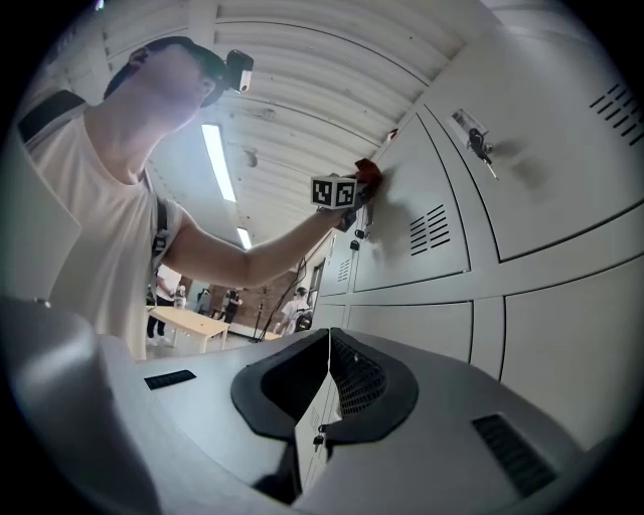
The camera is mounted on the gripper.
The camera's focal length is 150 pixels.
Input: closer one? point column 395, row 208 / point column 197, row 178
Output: point column 395, row 208
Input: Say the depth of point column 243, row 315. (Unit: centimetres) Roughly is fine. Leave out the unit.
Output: 426
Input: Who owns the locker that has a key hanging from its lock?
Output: The photo can't show who owns that locker.
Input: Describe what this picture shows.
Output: A fisheye view from a gripper shows a person in a white shirt and a cap with a camera on it, reaching toward pale grey lockers while holding a device with black-and-white square markers, with tables and other people in the background.
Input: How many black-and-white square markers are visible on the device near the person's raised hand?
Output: There are two black-and-white square markers.
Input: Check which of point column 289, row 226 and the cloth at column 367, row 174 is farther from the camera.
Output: point column 289, row 226
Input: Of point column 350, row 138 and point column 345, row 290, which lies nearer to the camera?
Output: point column 345, row 290
